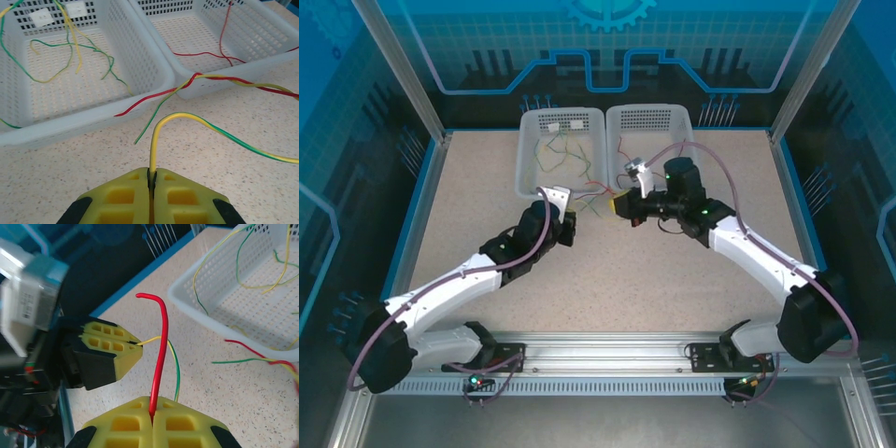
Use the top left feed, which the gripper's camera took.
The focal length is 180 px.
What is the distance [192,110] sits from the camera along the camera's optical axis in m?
0.344

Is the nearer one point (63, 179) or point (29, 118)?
point (63, 179)

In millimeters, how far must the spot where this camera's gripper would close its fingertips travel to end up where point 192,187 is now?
28

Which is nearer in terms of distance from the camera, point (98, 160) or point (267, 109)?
point (98, 160)

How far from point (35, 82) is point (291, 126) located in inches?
19.47

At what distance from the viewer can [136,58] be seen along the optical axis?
0.323 meters

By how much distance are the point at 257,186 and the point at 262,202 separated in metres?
0.021

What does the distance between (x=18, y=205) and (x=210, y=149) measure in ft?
0.956

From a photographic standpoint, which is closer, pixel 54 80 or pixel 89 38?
pixel 54 80

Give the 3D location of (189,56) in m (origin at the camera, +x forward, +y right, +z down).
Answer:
(0.418, 0.091, -0.126)

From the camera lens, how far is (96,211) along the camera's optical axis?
57 mm

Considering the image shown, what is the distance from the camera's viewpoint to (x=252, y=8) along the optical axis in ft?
1.265

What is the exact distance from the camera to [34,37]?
409 millimetres

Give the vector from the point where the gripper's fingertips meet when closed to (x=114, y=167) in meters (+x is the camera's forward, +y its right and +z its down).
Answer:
(0.183, -0.055, 0.050)

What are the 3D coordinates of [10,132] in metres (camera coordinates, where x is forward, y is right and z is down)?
(0.184, -0.142, 0.022)

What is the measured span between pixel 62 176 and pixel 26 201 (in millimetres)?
51

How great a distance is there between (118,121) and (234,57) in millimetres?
319

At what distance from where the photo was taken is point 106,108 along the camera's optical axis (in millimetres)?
209

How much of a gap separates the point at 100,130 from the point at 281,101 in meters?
0.366

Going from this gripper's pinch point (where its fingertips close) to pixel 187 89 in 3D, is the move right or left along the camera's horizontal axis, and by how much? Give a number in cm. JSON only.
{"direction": "right", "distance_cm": 6.2}

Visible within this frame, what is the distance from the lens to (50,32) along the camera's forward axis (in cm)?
41.6

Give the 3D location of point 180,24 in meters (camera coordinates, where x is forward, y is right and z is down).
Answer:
(0.489, 0.084, -0.235)

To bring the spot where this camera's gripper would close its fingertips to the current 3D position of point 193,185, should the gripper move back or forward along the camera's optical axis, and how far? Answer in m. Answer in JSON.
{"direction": "back", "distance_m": 0.021}

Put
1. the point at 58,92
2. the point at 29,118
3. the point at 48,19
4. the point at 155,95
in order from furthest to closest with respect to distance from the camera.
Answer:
the point at 48,19
the point at 58,92
the point at 29,118
the point at 155,95

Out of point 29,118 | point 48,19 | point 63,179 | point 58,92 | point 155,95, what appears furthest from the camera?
point 48,19

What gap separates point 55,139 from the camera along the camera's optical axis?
0.268 meters

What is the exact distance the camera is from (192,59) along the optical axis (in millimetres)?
417
